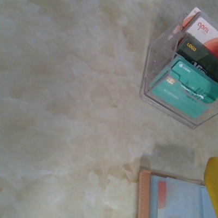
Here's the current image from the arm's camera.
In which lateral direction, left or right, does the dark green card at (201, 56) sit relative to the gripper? right
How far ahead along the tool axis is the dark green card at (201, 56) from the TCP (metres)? 0.207
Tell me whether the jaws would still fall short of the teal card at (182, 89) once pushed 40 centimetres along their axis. No.
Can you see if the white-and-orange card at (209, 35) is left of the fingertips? No.
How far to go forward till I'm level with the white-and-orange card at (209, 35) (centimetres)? 22.0
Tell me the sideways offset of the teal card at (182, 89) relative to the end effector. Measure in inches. right 4.4
